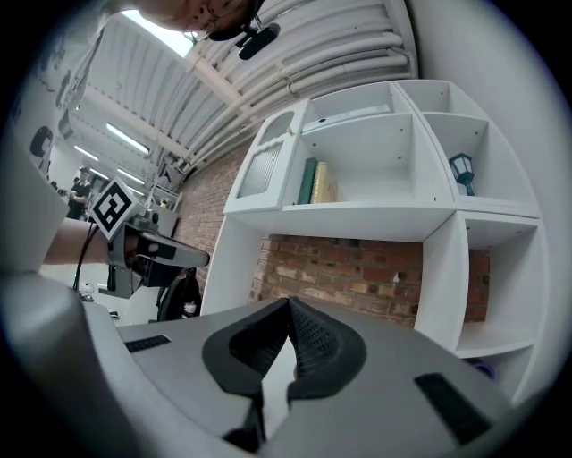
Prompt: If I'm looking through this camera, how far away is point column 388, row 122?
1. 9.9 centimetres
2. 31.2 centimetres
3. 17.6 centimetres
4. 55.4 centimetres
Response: 2.

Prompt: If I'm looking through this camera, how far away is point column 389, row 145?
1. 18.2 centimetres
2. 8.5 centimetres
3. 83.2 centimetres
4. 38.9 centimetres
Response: 4.

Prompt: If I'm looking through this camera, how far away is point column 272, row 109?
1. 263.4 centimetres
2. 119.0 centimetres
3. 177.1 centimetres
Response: 2.

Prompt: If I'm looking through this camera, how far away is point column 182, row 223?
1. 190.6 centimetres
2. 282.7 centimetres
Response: 1.

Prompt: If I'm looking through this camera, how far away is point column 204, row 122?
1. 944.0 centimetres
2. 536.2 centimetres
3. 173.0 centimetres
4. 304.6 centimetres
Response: 3.

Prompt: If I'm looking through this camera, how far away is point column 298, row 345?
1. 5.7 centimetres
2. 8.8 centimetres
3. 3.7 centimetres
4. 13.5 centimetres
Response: 2.

